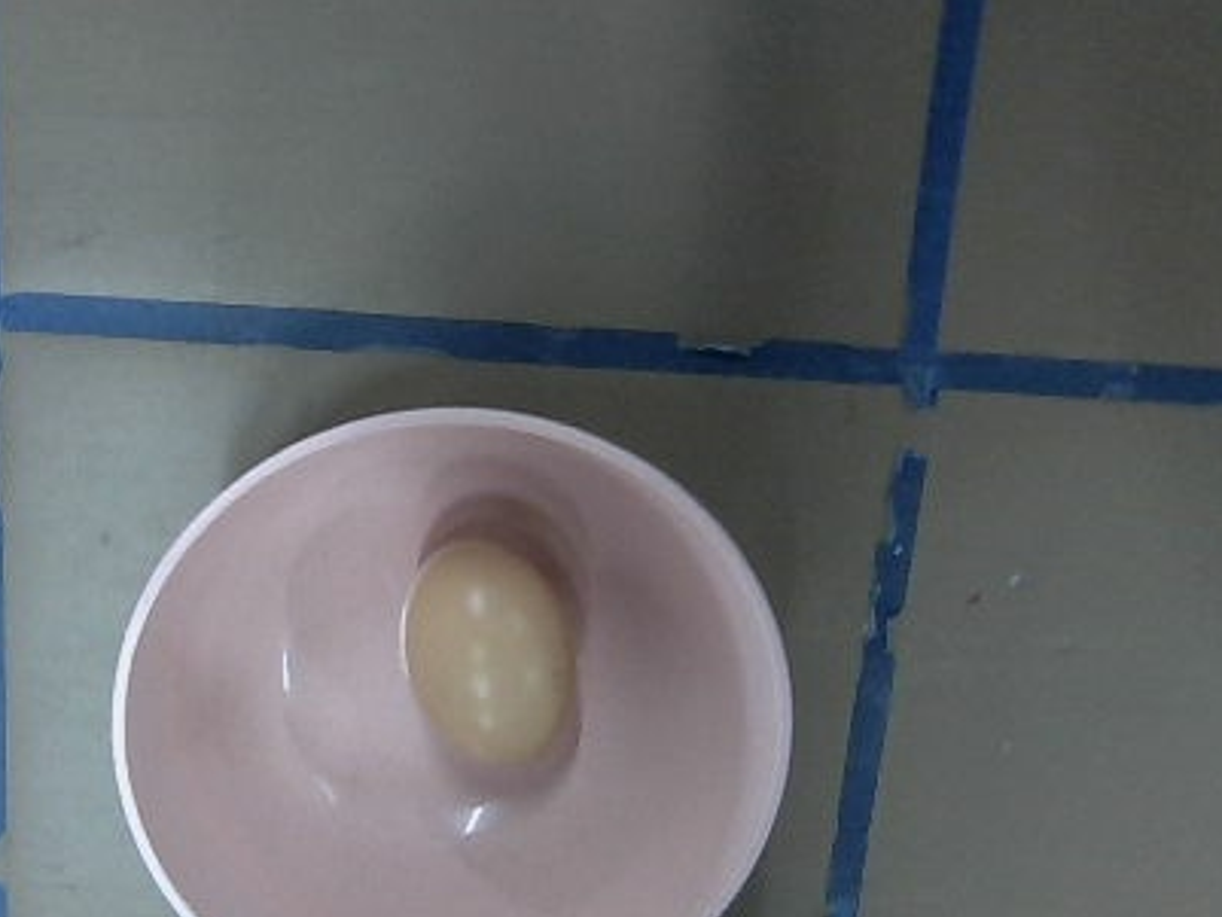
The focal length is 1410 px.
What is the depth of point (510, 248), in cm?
34.7
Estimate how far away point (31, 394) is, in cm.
35.4
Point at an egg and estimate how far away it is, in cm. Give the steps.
Position in the image: (486, 629)
Edges: (489, 543), (489, 763)
Size in pixels = 763 - 543 = 220 px
Physical size ~ 5.3 cm
Depth = focal length * physical size / size in pixels = 1410 * 5.3 / 220 = 34.0 cm
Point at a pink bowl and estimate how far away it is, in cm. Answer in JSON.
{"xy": [406, 891], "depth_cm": 36.5}
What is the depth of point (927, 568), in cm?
37.2
